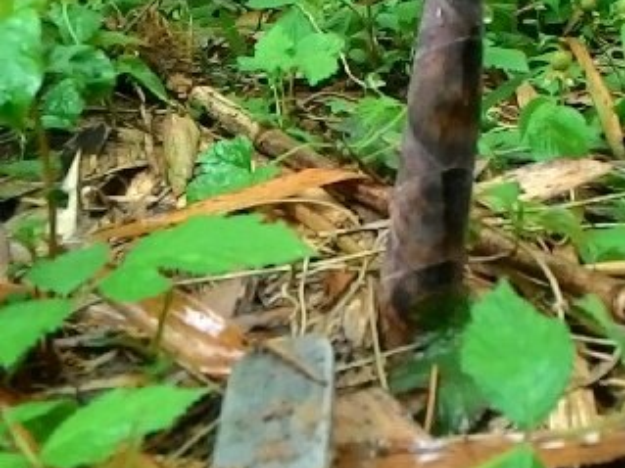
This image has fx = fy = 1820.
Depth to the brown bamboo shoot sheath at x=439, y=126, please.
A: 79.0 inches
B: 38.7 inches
B
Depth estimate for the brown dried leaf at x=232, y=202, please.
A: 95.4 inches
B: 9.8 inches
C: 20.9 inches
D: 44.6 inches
D
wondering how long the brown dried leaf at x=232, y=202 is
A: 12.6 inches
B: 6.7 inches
B
